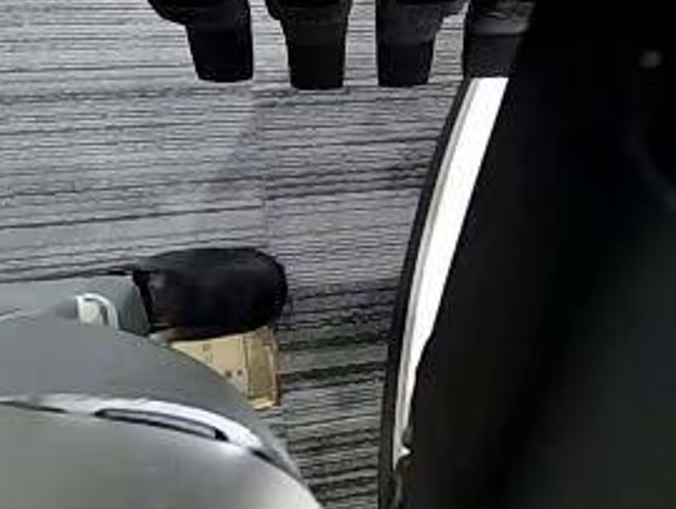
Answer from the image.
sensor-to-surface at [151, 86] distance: 60 centimeters
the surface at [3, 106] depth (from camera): 59 centimeters
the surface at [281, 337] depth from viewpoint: 61 centimeters
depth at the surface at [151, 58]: 60 centimeters
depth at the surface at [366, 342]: 63 centimeters
